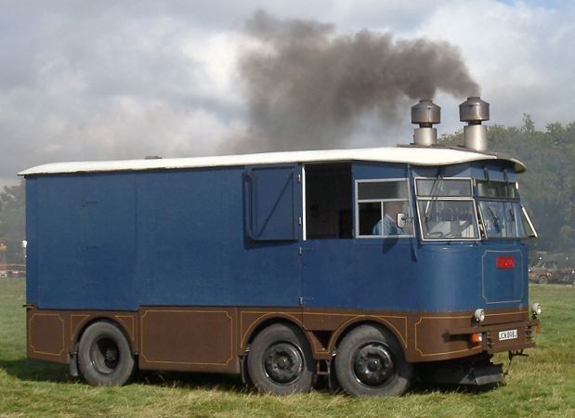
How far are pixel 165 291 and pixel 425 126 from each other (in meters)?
4.56

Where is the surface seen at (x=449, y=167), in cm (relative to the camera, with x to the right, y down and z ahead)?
(216, -55, 1468)

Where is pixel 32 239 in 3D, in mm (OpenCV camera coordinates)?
(-4085, 483, 17594)

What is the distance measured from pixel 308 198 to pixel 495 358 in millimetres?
4938

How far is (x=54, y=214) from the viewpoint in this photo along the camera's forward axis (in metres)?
17.4

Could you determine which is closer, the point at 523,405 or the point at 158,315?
the point at 523,405

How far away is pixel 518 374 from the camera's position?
53.3 ft

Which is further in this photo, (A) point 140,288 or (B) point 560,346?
(B) point 560,346

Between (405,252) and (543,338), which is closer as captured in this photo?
(405,252)

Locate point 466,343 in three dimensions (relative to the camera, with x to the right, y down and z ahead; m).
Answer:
(2.34, 1.75, 14.38)

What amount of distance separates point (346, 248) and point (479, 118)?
3369mm

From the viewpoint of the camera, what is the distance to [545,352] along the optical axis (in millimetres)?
19047

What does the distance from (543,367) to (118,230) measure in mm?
6891

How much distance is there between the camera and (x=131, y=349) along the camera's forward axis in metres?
16.6

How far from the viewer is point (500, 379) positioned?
49.1 feet

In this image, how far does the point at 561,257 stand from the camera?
3113 inches

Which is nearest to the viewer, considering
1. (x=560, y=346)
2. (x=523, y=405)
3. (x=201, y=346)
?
(x=523, y=405)

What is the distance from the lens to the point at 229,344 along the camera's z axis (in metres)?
15.6

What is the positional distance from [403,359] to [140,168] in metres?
5.02

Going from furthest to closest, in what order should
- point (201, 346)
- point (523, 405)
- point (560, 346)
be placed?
1. point (560, 346)
2. point (201, 346)
3. point (523, 405)

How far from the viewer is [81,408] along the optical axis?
13992mm

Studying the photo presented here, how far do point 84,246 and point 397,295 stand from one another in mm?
5318

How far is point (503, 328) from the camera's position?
14.9 metres
